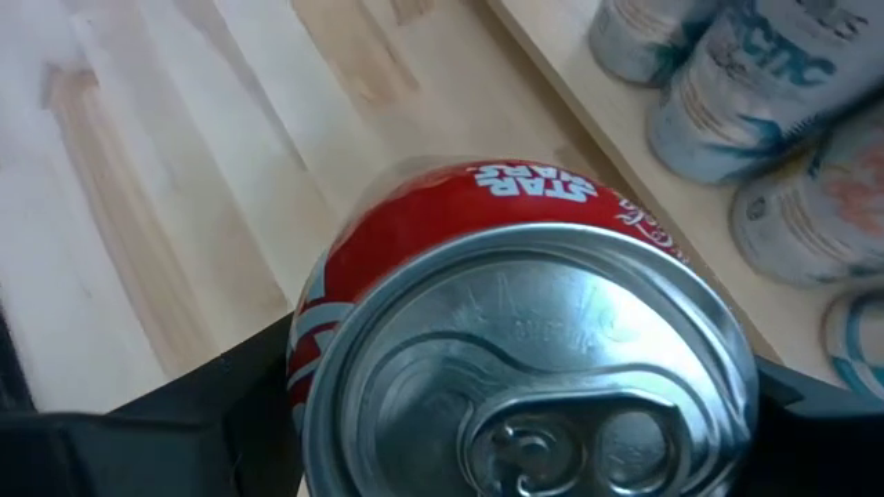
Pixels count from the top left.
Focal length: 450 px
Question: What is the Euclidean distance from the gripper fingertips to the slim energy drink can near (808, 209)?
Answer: 0.144 meters

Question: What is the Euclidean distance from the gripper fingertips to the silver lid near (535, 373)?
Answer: 0.058 meters

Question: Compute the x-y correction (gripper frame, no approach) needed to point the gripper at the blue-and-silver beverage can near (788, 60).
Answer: right: 0.099 meters and up: 0.062 meters

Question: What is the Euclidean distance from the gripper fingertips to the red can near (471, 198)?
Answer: 0.054 meters

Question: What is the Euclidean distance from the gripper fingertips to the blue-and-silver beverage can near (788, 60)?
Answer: 0.130 meters

